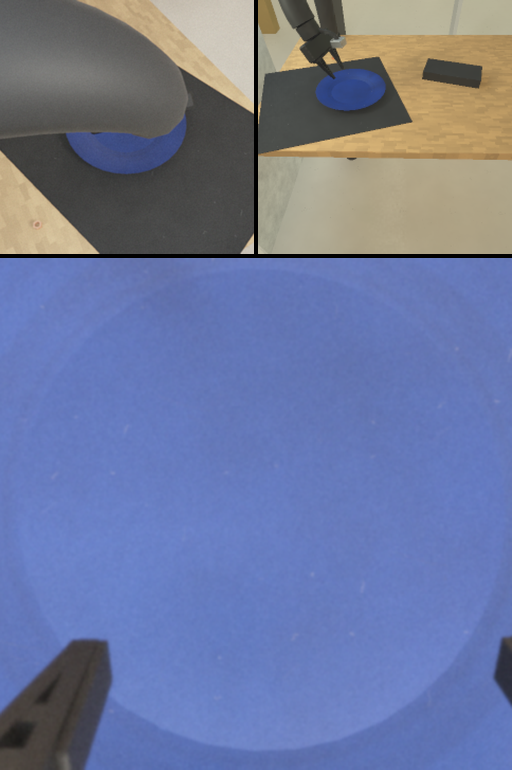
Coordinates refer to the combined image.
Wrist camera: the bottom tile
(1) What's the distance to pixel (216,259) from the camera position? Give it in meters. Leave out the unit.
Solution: 0.165
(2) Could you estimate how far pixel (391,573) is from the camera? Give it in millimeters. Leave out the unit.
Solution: 156
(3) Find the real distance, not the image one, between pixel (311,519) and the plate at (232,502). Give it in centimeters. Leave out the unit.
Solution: 2.3
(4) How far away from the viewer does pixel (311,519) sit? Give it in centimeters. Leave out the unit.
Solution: 15.7
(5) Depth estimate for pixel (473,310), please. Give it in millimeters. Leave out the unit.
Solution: 165
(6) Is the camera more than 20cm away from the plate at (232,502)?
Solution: No
